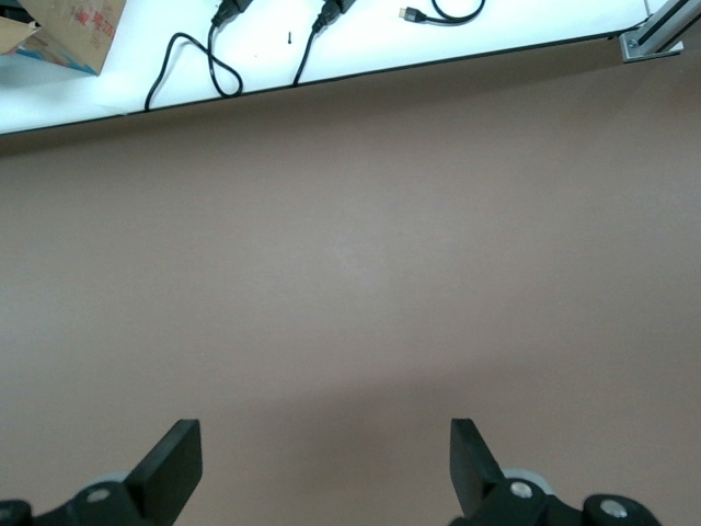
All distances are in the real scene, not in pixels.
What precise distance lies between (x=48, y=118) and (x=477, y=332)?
0.679 meters

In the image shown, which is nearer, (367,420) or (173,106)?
(367,420)

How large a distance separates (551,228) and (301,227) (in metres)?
0.339

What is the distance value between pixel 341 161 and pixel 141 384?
40.8 centimetres

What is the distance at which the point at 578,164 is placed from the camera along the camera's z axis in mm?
578

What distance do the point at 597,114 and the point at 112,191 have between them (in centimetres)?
68.8

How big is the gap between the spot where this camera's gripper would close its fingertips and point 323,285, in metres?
0.414

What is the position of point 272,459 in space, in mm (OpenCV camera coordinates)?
(-107, 252, 555)

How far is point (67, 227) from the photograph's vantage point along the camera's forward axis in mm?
595

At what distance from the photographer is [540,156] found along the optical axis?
581 mm

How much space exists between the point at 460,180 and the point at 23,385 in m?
0.662

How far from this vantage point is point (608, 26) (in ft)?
1.931

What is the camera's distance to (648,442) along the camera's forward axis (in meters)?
0.540

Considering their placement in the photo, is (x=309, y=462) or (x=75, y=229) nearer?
(x=309, y=462)

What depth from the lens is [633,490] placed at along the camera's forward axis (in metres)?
0.534

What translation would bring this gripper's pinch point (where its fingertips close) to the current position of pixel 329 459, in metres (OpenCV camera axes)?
(-0.022, 0.188, 0.388)

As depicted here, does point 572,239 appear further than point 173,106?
No

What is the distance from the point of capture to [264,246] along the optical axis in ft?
1.913

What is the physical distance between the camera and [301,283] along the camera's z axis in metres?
0.577

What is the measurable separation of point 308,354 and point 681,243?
52.1cm

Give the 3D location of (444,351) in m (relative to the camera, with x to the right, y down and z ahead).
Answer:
(0.119, 0.110, 0.561)

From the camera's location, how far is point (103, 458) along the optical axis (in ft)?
1.849

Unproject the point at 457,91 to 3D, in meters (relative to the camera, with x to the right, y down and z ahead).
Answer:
(0.145, -0.247, 0.593)

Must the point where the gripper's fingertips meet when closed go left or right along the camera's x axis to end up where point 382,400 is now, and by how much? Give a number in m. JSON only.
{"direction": "right", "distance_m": 0.048}

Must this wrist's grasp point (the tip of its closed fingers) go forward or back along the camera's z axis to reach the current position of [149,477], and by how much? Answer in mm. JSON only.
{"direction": "back", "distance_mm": 50}
